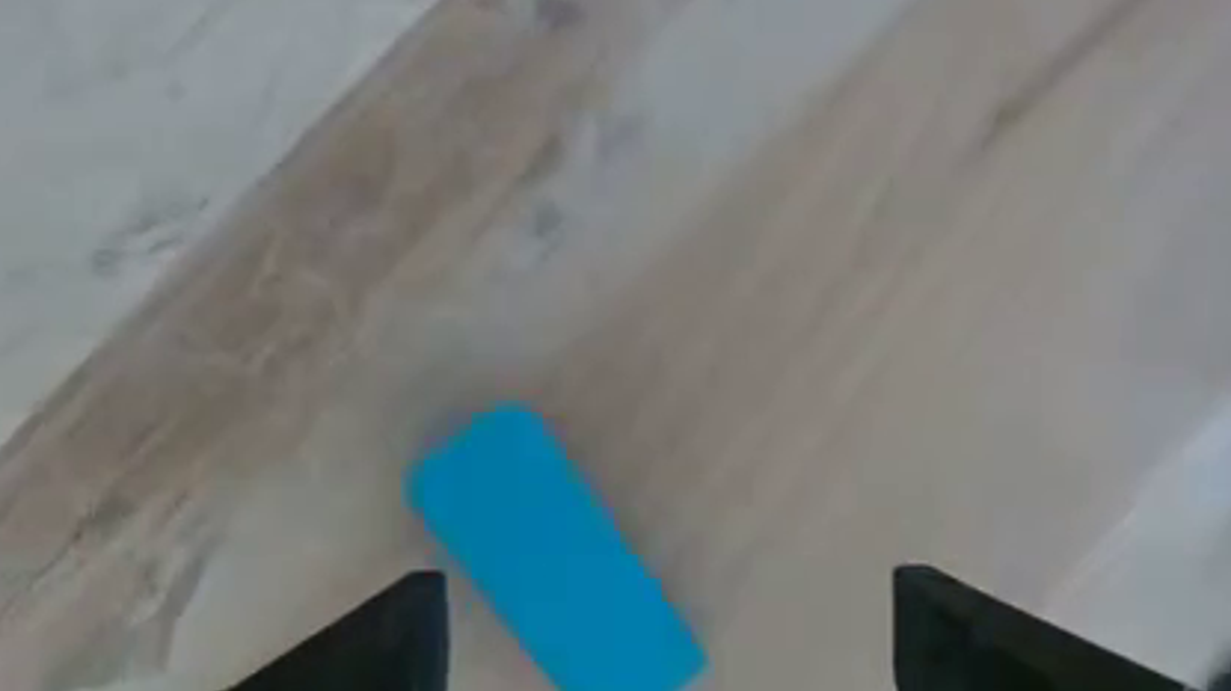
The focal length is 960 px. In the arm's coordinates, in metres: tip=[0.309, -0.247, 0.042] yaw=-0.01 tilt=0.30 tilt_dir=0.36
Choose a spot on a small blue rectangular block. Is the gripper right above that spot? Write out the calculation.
Small blue rectangular block: pixel (502, 499)
Going straight down, the gripper lands at: (557, 486)
Offset right in the picture ≈ -0.009 m
Offset up in the picture ≈ -0.002 m
Picture right, in the arm's axes = (cos(yaw), sin(yaw)) = (cos(-0.01), sin(-0.01)) = (1.000, -0.010)
Picture up, in the arm's axes = (-sin(yaw), cos(yaw)) = (0.010, 1.000)
Move = offset right · picture right + offset up · picture up = -0.009 · (1.000, -0.010) + (-0.002) · (0.010, 1.000) = (-0.009, -0.002) m
New position = tip + move = (0.309, -0.247) + (-0.009, -0.002) = (0.300, -0.249) m
Distance to move = √((-0.009)² + (-0.002)²) = 0.009 m
Lined up (within 0.02 m)? 0.009 < 0.02, so yes
